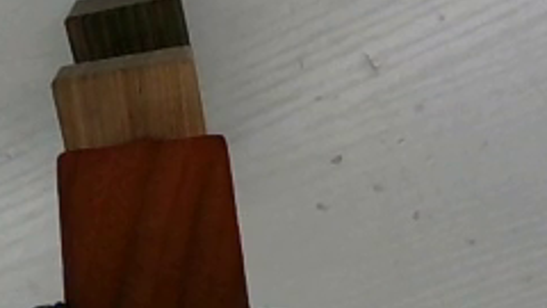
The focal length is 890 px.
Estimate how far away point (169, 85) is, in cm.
18.4
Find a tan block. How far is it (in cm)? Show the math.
Position in the image: (128, 96)
Opposite edges: (57, 112), (199, 88)
Span in pixels = sqrt((199 - 57)**2 + (112 - 88)**2) = 144 px
Physical span ~ 3.0 cm
Distance = focal length * physical span / span in pixels = 890 * 3.0 / 144 = 18.5 cm
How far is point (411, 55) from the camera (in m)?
0.256
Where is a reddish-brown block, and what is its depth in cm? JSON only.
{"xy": [156, 274], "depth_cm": 14.8}
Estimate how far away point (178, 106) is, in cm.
18.5
